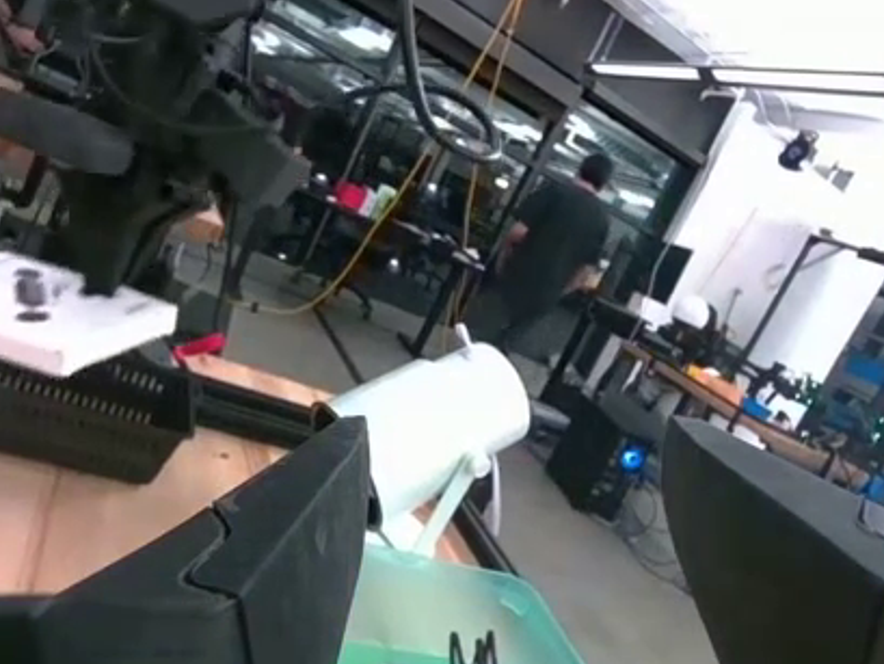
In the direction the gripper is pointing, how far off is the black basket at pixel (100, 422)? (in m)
0.318 metres
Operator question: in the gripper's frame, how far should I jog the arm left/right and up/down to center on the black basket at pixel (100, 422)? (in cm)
left 25.4 centimetres / down 16.6 centimetres
